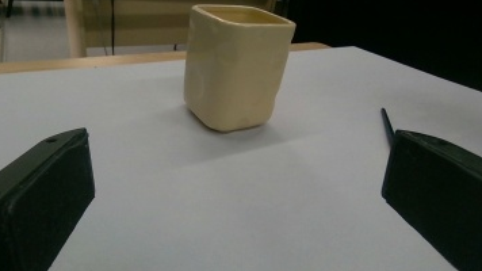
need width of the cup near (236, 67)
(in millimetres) around 99 mm
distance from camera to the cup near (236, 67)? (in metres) around 0.262 m
